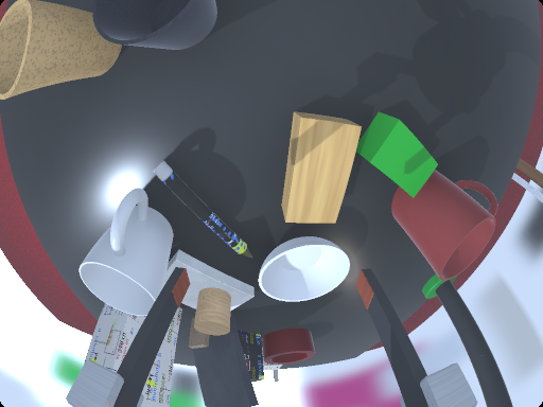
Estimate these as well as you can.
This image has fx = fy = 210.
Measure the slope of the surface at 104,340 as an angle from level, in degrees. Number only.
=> 90
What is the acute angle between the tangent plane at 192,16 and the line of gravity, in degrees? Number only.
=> 3
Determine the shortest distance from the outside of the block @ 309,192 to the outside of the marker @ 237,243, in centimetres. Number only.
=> 5.2
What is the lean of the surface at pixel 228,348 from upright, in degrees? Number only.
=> 14
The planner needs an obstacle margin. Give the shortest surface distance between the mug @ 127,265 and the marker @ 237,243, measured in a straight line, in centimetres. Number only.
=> 1.6
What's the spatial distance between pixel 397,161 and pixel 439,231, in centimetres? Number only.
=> 6.9
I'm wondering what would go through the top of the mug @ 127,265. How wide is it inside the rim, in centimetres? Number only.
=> 7.0
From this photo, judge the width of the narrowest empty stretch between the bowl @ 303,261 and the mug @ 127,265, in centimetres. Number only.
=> 8.6
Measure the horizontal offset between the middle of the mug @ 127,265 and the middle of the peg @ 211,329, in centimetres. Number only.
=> 11.6
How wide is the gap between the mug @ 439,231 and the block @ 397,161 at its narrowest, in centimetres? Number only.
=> 0.5
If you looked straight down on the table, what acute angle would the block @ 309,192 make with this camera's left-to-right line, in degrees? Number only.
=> 85
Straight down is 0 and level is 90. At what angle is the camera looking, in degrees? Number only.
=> 33
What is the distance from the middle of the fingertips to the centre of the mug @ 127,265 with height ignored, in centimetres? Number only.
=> 12.9
